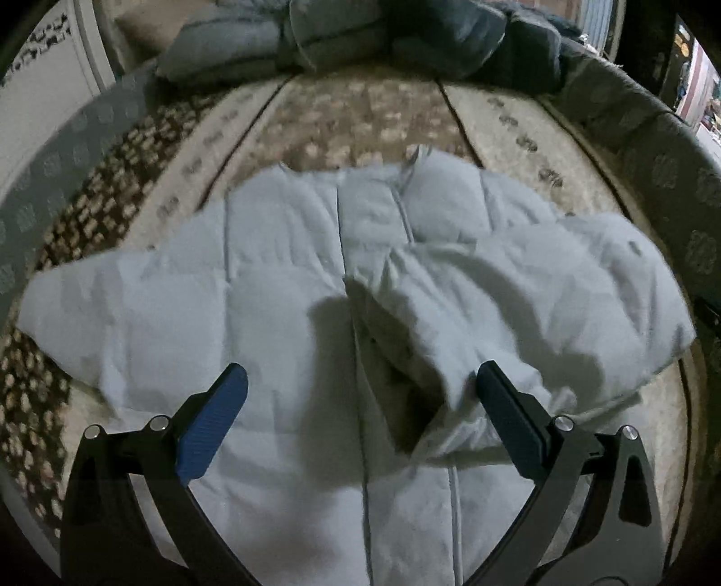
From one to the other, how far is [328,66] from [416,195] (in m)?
0.700

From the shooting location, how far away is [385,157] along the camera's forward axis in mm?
373

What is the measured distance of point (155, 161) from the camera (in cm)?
46.9

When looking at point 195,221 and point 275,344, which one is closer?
point 275,344

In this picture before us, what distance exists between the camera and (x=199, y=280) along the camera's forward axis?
23.5 cm

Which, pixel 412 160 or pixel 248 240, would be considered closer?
pixel 248 240

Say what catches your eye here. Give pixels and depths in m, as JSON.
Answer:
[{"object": "pale blue puffy jacket", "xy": [280, 280], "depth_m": 0.228}]

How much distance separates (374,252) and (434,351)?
0.136 meters

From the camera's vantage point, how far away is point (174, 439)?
59 mm

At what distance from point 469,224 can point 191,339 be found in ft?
0.888

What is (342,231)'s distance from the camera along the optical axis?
0.259m

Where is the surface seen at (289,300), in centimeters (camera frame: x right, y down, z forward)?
(-5.6, 1.0, 21.6)

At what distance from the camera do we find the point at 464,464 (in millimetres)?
143

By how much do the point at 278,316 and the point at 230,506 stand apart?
0.498 feet

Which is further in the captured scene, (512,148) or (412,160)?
(512,148)

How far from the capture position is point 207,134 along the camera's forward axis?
488mm

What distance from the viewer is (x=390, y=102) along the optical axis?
1.572 feet

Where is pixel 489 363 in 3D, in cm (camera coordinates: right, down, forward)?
(5.4, 3.2, 10.4)
